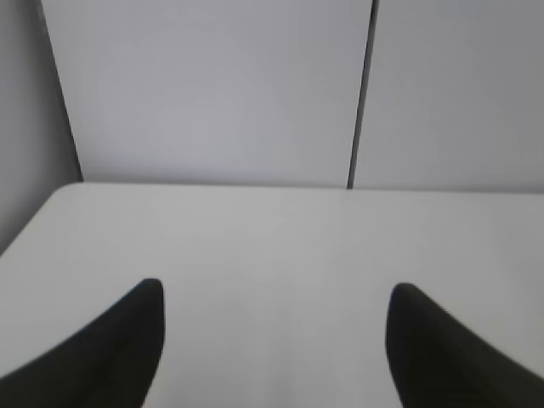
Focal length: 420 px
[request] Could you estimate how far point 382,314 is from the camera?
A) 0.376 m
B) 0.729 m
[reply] A
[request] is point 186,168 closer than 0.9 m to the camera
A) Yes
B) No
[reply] A
